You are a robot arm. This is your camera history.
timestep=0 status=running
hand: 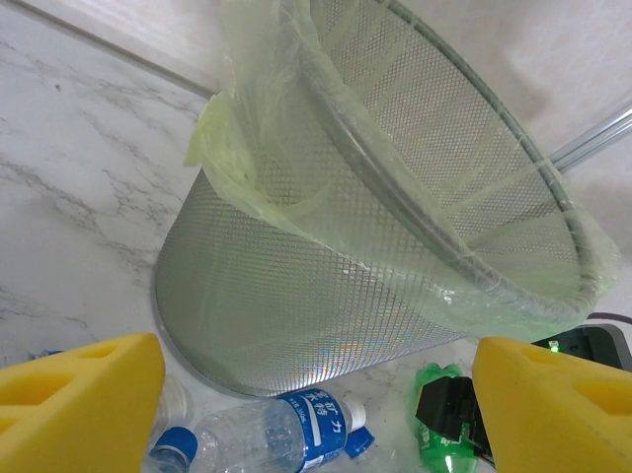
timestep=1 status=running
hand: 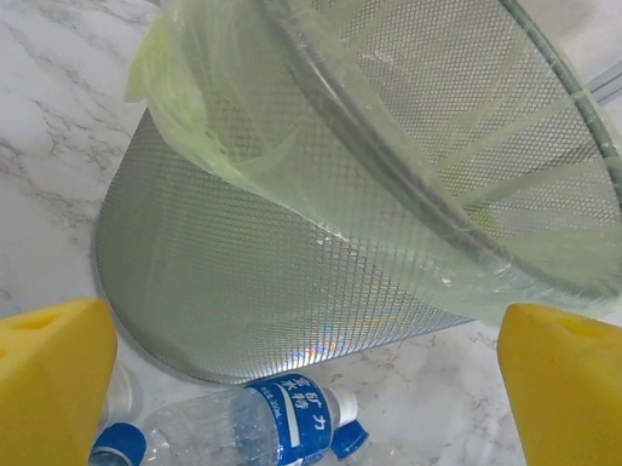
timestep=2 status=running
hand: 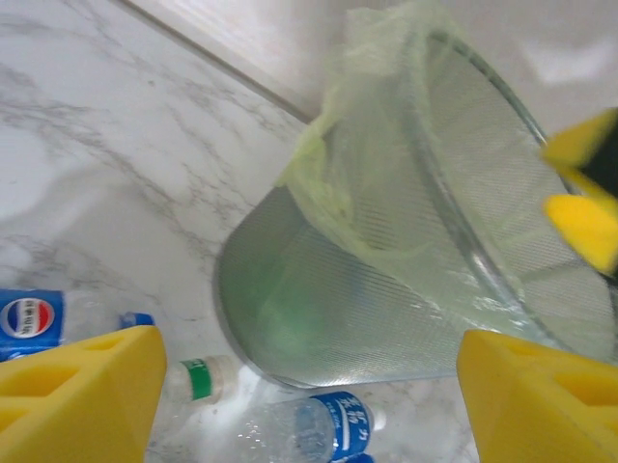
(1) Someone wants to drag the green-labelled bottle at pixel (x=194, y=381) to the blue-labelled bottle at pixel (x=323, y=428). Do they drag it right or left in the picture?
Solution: right
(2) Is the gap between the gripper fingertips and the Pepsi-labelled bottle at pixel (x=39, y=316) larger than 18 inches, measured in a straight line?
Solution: No.
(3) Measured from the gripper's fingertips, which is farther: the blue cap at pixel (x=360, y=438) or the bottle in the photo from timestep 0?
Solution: blue cap
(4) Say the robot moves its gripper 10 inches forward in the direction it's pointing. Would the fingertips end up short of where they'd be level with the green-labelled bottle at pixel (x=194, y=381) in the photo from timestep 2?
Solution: No.
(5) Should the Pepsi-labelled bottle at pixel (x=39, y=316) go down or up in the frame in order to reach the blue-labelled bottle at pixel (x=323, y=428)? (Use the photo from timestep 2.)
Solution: down
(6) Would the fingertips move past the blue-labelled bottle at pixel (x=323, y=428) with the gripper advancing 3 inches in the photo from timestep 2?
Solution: No.
